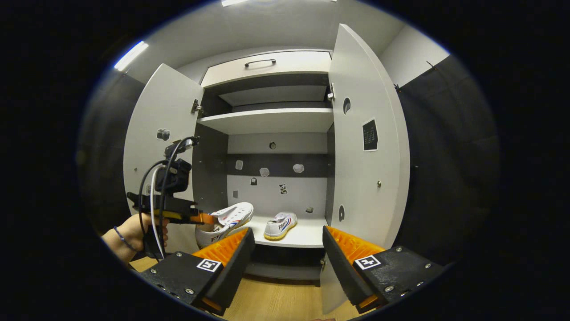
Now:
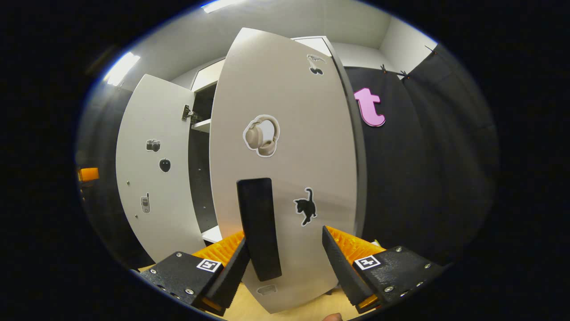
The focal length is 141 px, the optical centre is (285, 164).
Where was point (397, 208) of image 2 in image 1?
hidden
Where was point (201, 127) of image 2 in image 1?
[207, 122]
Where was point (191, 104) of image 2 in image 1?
[199, 99]
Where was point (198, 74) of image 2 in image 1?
[208, 70]
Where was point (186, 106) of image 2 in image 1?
[195, 100]
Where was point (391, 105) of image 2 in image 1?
hidden
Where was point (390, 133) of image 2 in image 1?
hidden
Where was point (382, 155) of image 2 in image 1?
hidden
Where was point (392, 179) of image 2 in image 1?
hidden
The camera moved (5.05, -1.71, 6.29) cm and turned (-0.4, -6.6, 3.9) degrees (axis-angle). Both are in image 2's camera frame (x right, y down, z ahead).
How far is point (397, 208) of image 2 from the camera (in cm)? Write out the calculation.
Match in image 1: hidden, so can't triangulate
Depth ≈ 54.2 cm
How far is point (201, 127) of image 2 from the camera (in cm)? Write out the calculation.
Match in image 1: (207, 122)
Lens distortion: too large to triangulate
Depth ≈ 45.1 cm
